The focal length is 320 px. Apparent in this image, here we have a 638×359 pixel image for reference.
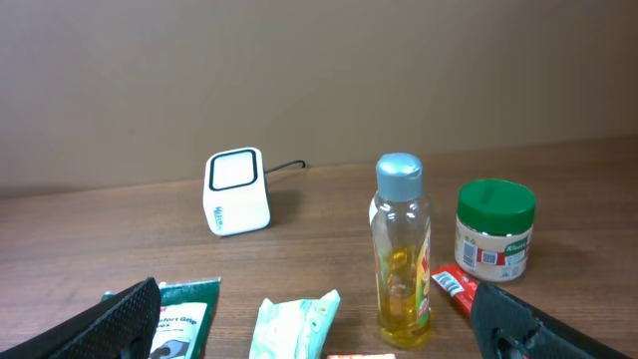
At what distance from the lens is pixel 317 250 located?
40.7cm

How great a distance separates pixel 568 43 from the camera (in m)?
0.498

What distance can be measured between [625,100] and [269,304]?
65.0 cm

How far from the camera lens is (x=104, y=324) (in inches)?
2.78

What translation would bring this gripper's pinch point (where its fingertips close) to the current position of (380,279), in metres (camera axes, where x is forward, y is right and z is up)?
(0.156, 0.050, -0.043)

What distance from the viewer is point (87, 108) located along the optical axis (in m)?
0.627

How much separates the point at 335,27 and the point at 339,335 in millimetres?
449

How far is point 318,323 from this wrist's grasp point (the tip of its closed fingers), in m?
0.178

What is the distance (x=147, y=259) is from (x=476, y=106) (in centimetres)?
57.7

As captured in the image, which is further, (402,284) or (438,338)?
(438,338)

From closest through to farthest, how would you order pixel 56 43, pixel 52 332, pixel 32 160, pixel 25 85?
1. pixel 52 332
2. pixel 56 43
3. pixel 25 85
4. pixel 32 160

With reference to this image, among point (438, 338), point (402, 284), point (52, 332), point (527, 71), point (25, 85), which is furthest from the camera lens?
point (25, 85)

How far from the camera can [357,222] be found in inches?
17.61

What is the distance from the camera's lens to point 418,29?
1.674ft

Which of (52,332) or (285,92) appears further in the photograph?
(285,92)

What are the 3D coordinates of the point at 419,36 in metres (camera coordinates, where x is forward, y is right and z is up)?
(0.515, 0.166, 0.228)

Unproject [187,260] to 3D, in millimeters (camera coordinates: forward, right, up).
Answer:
(428, -170, -109)

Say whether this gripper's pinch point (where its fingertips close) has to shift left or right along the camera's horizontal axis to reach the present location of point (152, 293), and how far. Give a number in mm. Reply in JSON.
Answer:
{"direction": "left", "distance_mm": 46}

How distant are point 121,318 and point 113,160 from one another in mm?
716

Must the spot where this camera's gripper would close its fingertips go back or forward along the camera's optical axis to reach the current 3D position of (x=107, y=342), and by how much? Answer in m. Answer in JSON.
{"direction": "back", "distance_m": 0.023}

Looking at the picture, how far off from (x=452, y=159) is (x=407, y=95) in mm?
141

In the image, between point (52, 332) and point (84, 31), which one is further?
point (84, 31)

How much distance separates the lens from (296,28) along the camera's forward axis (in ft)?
1.726

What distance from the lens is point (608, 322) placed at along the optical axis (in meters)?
0.265

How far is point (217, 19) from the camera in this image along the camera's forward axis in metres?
0.530

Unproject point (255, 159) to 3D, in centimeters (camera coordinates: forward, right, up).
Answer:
(50.3, -9.3, 3.0)

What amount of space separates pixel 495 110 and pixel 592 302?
367 mm
